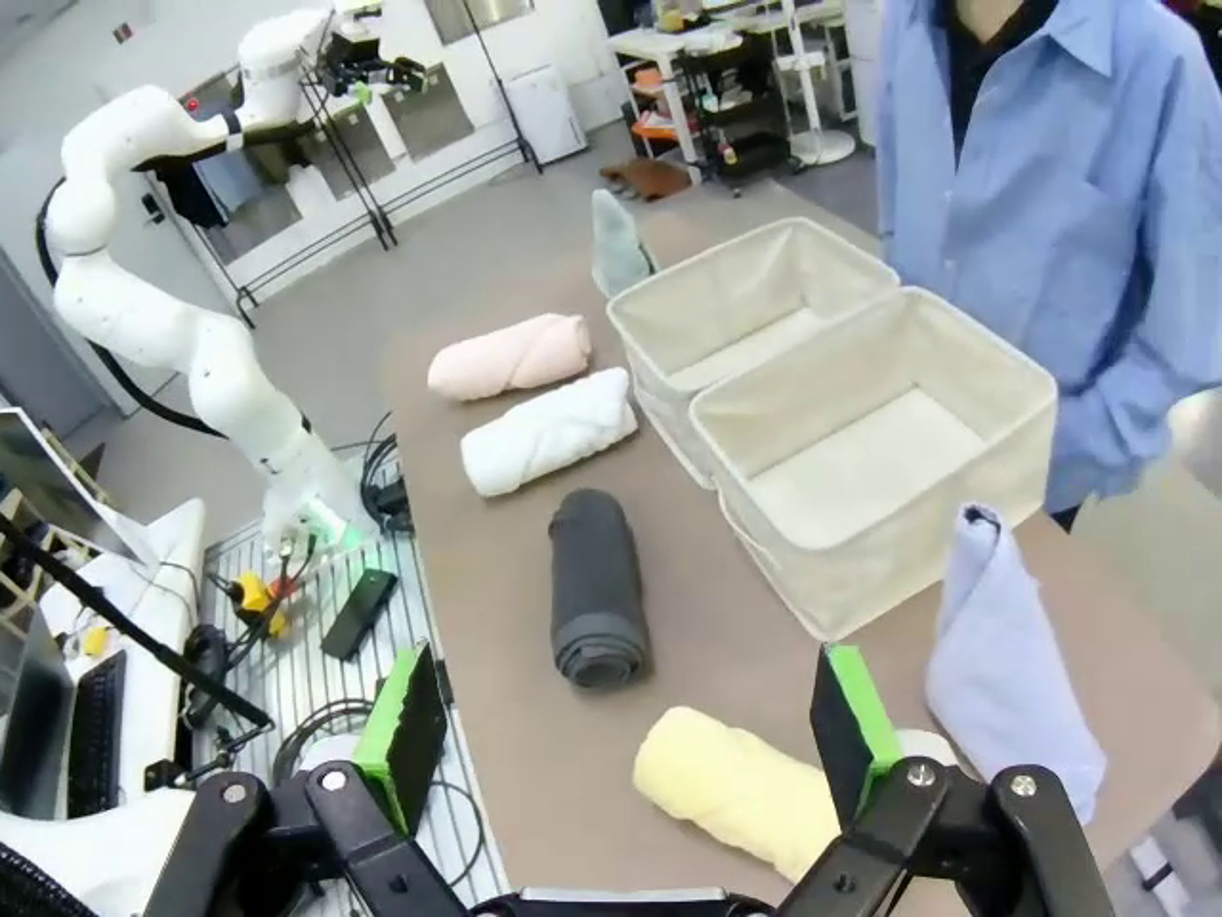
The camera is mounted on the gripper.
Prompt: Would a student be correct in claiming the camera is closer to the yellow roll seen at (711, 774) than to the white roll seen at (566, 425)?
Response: yes

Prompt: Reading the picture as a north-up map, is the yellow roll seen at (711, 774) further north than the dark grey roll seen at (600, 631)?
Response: no

